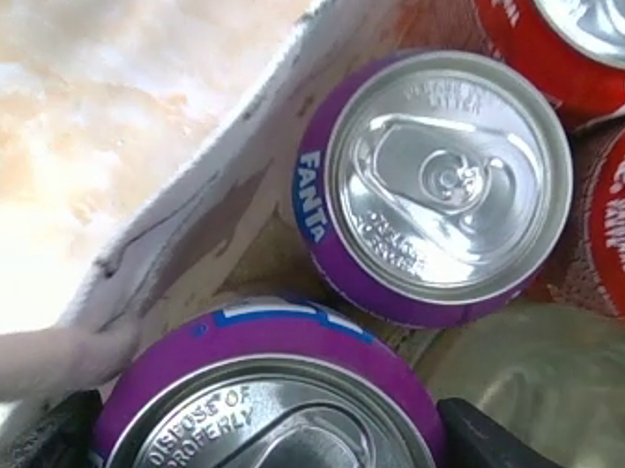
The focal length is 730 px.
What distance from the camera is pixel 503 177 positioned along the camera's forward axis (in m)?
0.158

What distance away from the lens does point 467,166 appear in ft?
0.518

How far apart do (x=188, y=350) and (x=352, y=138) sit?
0.215 ft

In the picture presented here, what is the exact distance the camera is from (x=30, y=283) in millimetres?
261

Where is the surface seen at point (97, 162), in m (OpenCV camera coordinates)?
(-0.078, -0.026, 0.267)

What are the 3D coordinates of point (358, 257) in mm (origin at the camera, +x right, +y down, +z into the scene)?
(10, 5, 156)

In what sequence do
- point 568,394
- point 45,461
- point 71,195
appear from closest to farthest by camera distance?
point 45,461
point 568,394
point 71,195

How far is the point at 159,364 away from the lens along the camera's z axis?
113 millimetres

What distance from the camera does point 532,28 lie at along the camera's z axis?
16.5cm

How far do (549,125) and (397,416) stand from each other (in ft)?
0.263

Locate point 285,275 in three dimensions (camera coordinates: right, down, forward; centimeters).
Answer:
(-1.0, 1.5, 26.1)

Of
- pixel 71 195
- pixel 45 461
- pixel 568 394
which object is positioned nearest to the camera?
pixel 45 461

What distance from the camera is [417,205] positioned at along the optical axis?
0.514ft

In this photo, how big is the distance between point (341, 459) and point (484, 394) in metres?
0.052

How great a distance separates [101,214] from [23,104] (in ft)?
0.159

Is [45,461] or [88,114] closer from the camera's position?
[45,461]

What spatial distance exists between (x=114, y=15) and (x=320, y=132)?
0.475 feet

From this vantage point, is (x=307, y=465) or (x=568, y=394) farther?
(x=568, y=394)

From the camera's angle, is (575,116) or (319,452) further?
(575,116)

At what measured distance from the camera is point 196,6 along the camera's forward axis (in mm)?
275

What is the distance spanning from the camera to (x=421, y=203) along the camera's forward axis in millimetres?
157

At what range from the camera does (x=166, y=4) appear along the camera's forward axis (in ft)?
0.899

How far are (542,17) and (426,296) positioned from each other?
6.6 centimetres
